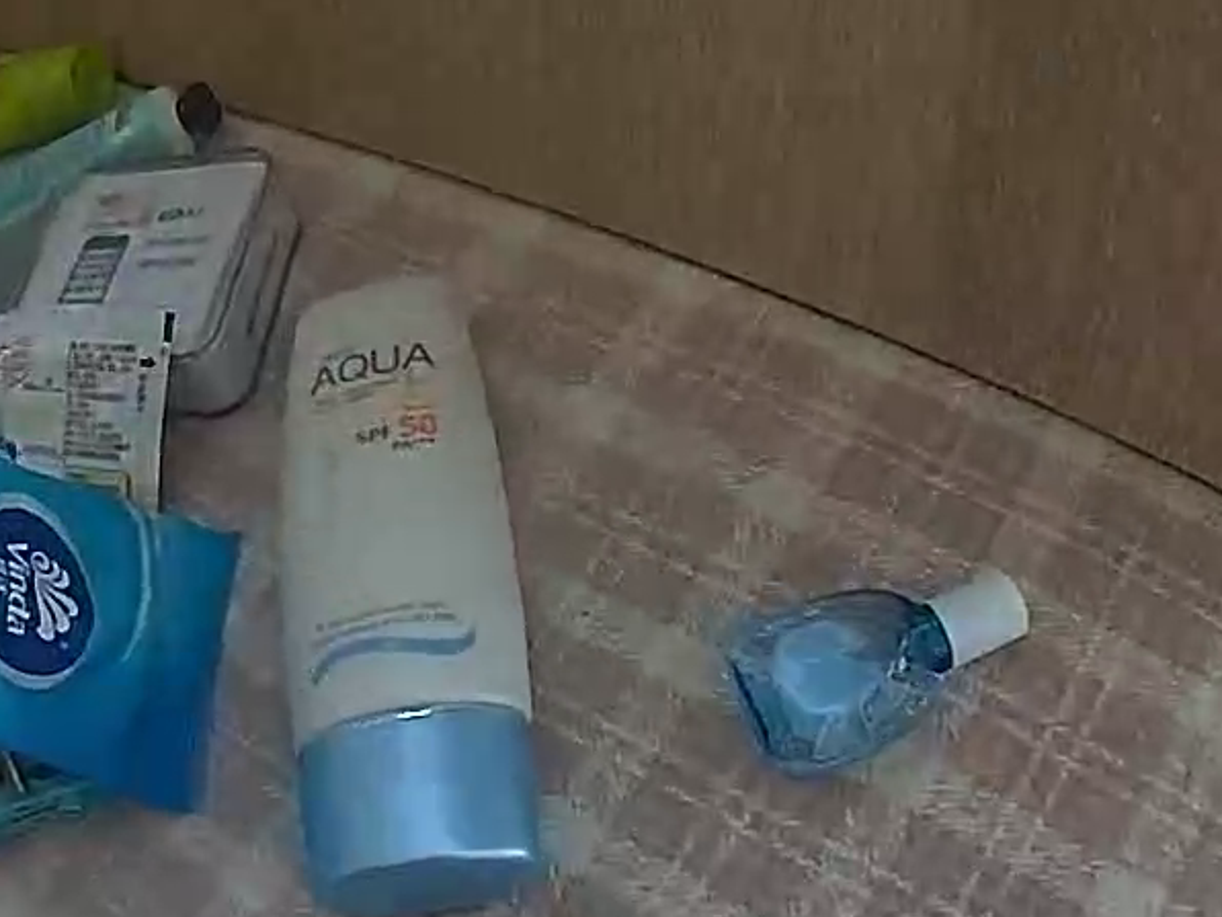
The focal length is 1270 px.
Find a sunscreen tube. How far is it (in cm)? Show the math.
Position in the image: (402, 587)
Edge pixels: (282, 607), (519, 585)
Apparent span = √((519 - 282)² + (607 - 585)²) = 238 px
Real span ≈ 4.4 cm
Depth = focal length · real span / apparent span = 1270 · 4.4 / 238 = 23.5 cm
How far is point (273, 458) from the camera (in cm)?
27.9
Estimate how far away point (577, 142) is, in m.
0.272
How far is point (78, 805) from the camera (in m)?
0.242
